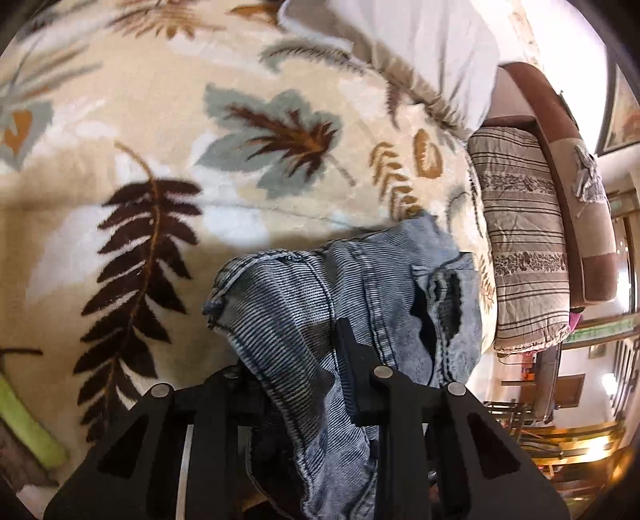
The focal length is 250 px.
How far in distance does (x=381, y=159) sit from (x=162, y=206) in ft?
0.84

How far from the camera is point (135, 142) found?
0.11m

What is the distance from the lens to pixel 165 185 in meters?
0.12

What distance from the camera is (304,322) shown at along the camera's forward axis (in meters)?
0.12

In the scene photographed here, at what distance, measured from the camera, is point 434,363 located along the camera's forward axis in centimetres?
23.3

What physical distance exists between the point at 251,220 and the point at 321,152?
10.6 centimetres

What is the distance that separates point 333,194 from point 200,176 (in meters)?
0.12

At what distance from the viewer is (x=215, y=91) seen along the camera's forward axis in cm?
15.6

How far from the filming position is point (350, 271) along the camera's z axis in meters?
0.16

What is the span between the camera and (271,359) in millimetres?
97

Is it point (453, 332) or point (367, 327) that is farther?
point (453, 332)

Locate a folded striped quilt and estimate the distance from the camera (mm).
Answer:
(519, 240), 524 mm

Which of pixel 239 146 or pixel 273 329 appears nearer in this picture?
pixel 273 329

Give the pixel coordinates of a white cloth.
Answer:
(419, 44)

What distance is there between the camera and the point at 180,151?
13.4 centimetres

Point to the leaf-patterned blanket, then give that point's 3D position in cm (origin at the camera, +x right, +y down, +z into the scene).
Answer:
(160, 131), at (-9.8, -8.7, 12.6)

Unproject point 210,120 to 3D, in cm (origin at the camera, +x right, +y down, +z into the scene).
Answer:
(-7.2, -10.4, 15.1)

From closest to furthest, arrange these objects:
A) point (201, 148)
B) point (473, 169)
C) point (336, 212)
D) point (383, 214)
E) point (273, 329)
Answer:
point (273, 329)
point (201, 148)
point (336, 212)
point (383, 214)
point (473, 169)

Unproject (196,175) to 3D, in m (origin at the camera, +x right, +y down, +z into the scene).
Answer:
(-0.071, -0.055, 0.139)

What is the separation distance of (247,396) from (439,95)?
22.98 inches
